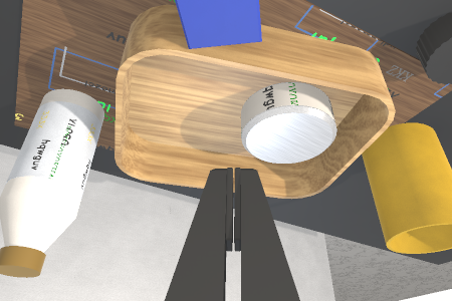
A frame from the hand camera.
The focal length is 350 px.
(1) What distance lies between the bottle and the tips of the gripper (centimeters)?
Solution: 19.2
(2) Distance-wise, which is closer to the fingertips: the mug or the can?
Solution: can
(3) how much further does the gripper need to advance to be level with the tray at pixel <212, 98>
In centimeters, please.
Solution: 15.7
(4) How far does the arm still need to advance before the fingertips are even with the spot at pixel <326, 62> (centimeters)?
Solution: 13.1
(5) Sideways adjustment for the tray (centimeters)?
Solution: 2.1 left
